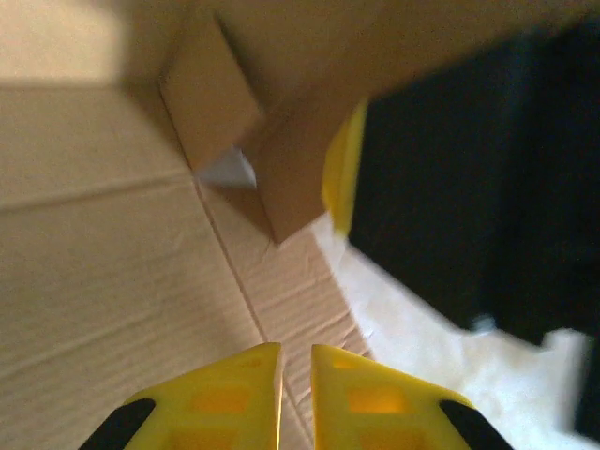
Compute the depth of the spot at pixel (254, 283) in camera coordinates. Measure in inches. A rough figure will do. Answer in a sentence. It's 6 in away.
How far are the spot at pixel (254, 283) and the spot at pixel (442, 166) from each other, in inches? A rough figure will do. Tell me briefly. Just about 4 in.
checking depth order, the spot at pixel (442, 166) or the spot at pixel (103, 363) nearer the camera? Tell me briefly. The spot at pixel (442, 166), it seems.
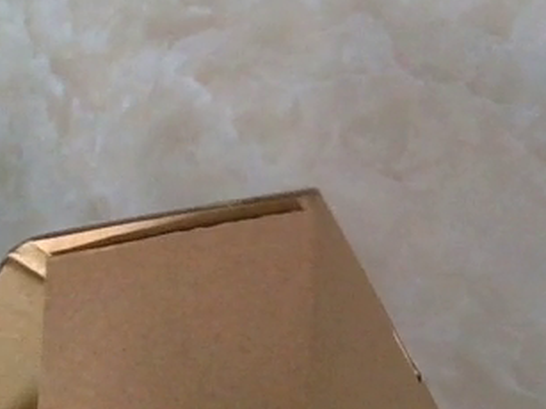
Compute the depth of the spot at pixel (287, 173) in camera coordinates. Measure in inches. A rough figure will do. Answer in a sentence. It's 11 in away.
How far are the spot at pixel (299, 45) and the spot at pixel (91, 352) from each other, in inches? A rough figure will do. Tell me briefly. Just about 9 in.
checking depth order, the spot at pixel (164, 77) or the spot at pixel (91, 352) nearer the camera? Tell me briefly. The spot at pixel (91, 352), it seems.
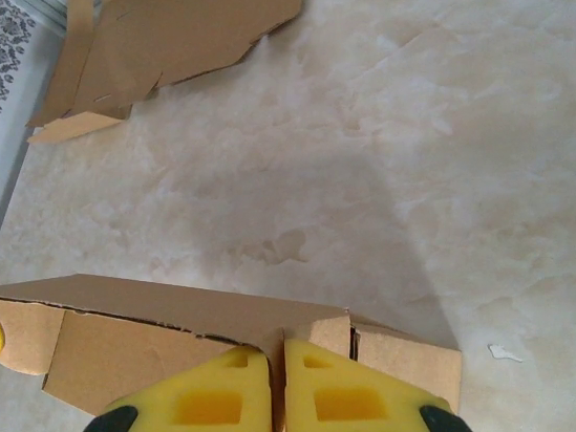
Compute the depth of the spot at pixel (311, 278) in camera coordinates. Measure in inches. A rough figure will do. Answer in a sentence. It's 12 in away.
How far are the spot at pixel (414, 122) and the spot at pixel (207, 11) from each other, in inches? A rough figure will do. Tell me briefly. Just about 12 in.
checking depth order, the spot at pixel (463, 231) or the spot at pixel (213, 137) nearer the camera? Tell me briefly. The spot at pixel (463, 231), it seems.
